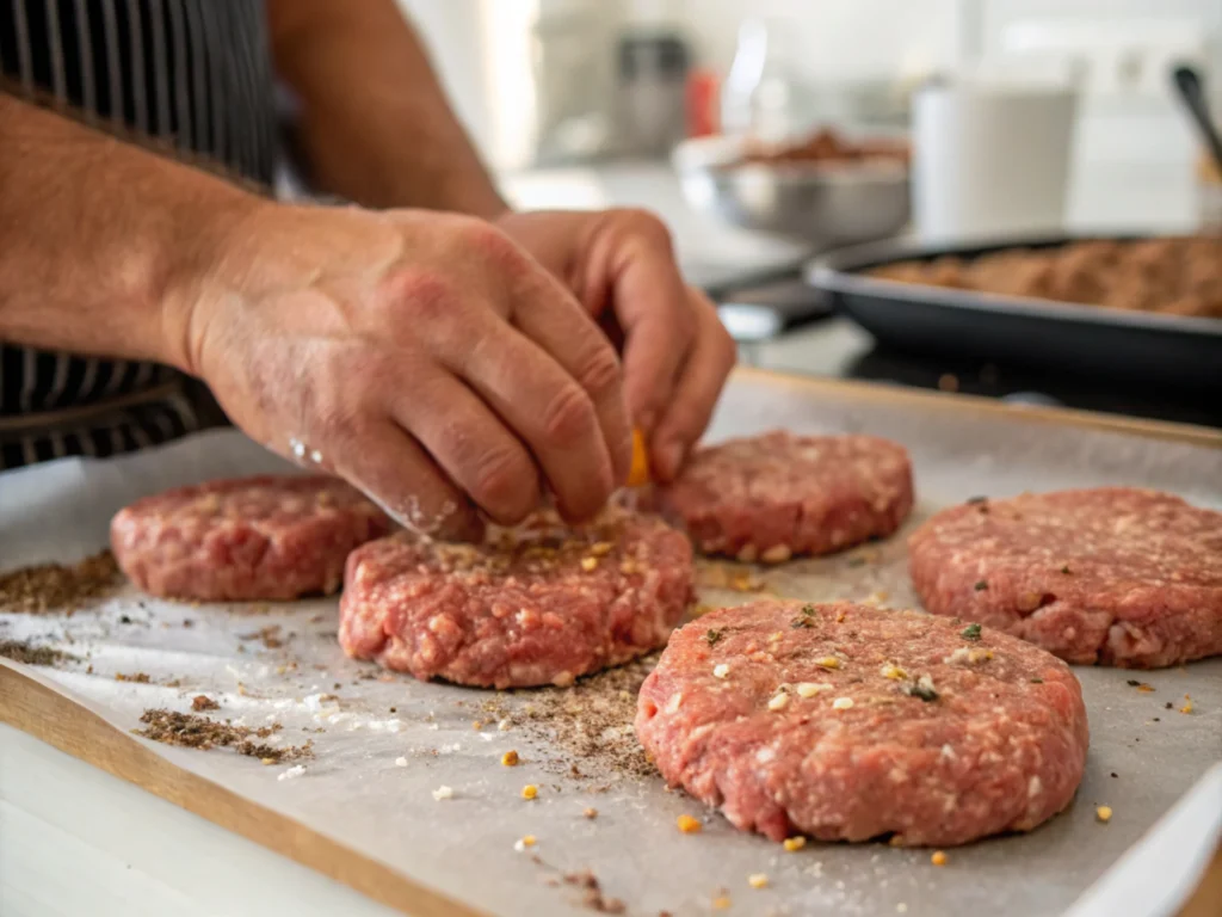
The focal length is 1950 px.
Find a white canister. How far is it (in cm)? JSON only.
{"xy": [991, 158], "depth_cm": 155.2}
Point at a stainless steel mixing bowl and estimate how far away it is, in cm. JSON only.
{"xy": [794, 194], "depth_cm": 162.6}
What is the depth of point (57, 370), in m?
0.986
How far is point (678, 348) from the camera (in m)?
0.969
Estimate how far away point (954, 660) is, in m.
0.749
